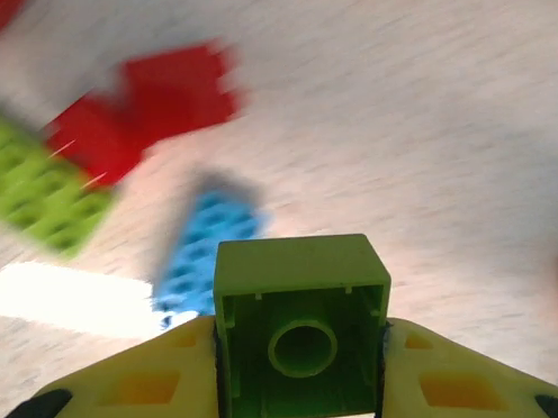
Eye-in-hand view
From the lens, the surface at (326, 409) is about 9.1 cm away.
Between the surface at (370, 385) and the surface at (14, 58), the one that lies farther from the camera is the surface at (14, 58).
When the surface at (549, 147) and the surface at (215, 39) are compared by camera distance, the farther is the surface at (549, 147).
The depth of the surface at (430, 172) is 23.6 cm.
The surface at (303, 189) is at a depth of 21.8 cm.
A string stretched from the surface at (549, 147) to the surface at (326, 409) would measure 23.6 cm.
